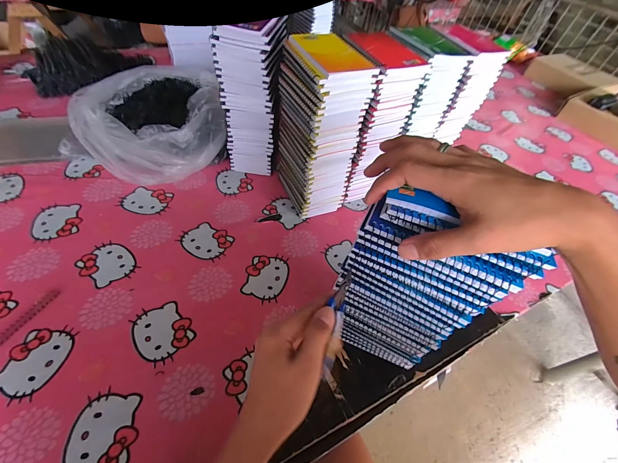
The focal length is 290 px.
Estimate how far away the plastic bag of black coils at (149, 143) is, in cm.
64.8
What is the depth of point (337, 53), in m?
0.411
